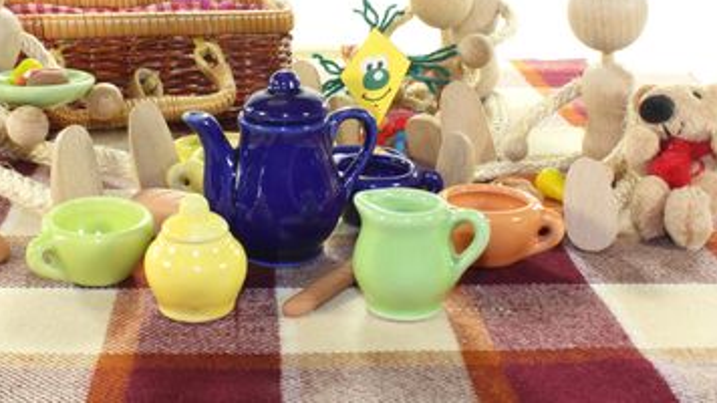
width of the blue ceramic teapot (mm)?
73 mm.
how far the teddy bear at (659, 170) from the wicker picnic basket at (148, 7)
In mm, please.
291 mm.
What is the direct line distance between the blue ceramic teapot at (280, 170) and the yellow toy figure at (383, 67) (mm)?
135 mm.
